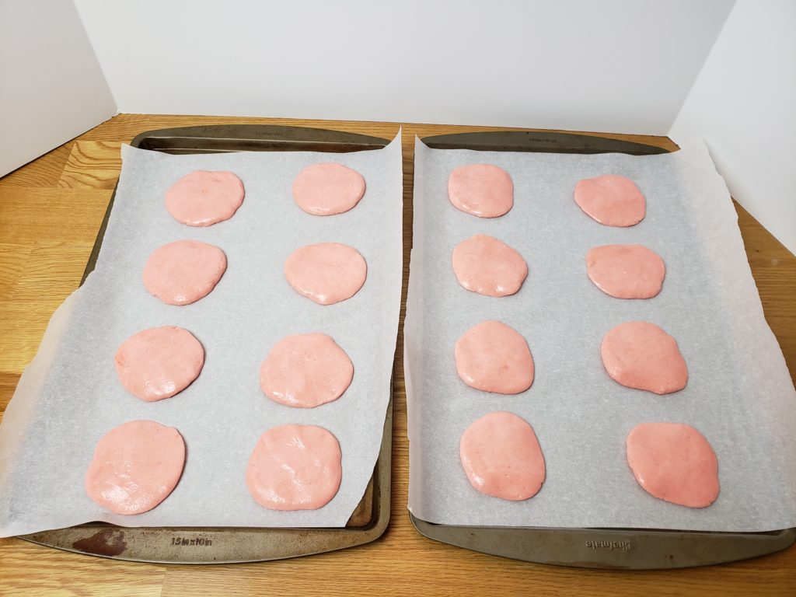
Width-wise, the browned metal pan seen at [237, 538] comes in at 27.0 centimetres.
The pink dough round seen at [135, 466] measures 7.2 centimetres across.
